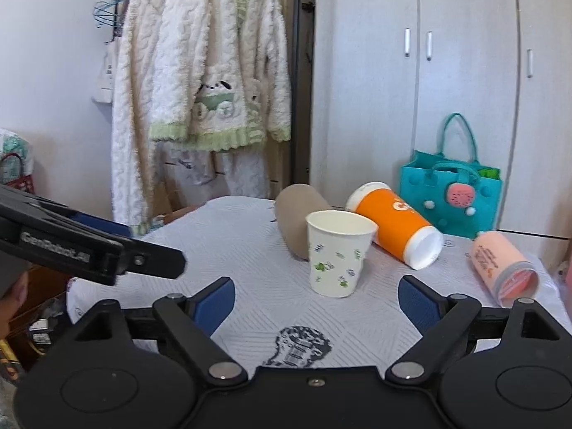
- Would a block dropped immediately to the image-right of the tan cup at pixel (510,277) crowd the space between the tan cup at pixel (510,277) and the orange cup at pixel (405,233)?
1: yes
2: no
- 2
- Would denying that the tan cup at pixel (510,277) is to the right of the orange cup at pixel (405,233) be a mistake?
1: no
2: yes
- 2
